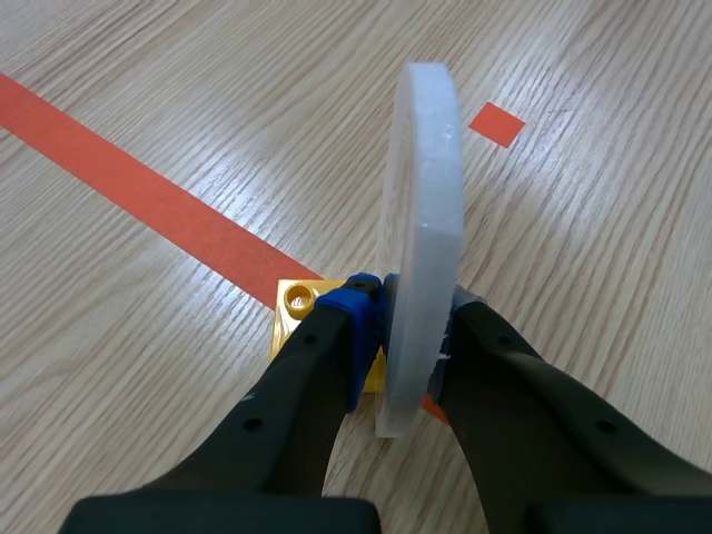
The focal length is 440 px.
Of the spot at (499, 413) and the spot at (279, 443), the spot at (499, 413) is lower.
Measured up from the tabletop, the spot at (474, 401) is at 32 mm.
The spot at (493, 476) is 34 mm above the tabletop.
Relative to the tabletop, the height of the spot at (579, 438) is 69 mm.
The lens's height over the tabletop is 147 mm.
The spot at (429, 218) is 77 mm above the tabletop.
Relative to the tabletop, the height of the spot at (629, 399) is 0 mm.
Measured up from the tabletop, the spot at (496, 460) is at 37 mm.
